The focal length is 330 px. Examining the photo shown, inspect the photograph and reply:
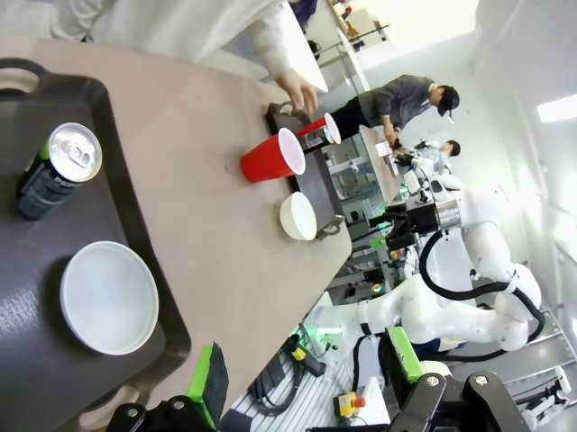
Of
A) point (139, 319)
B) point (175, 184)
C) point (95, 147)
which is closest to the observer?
point (95, 147)

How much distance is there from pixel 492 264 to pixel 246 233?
520mm

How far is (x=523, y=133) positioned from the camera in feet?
10.292

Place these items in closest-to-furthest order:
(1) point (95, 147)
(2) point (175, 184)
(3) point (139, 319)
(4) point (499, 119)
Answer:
(1) point (95, 147) → (3) point (139, 319) → (2) point (175, 184) → (4) point (499, 119)

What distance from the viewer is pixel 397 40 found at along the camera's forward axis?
3607 millimetres

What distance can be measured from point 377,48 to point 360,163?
7.450 feet

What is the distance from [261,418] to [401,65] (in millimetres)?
4287

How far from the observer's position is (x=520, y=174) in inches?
134.51

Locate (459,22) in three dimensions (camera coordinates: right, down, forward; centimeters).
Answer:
(228.6, -258.5, 319.1)

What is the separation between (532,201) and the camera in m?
3.338

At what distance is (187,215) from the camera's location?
1.688ft

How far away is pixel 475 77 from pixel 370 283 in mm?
3333

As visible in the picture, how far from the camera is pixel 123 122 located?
0.428 metres

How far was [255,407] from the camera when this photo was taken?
75.9cm

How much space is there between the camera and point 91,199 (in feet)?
1.171

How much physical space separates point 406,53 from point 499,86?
1.304 m

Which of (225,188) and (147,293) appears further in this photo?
(225,188)

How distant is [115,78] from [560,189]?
163.54 inches

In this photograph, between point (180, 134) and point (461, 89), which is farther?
point (461, 89)

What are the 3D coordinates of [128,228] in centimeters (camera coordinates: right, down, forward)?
(-19.6, 0.7, 38.9)

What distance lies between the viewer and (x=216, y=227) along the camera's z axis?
56.2cm

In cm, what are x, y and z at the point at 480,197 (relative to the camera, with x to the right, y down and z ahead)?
(43.2, -5.5, 61.7)
